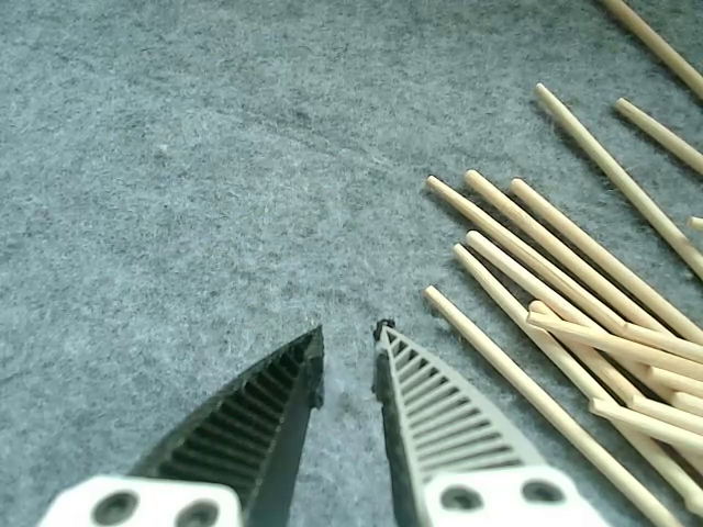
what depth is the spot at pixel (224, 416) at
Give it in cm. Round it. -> 10 cm
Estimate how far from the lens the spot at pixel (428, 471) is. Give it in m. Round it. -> 0.08 m
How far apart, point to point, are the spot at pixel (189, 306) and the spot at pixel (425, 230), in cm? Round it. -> 9 cm
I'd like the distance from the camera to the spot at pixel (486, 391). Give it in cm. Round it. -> 16 cm
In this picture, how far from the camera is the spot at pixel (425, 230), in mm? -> 184 mm
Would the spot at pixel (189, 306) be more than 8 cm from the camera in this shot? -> yes
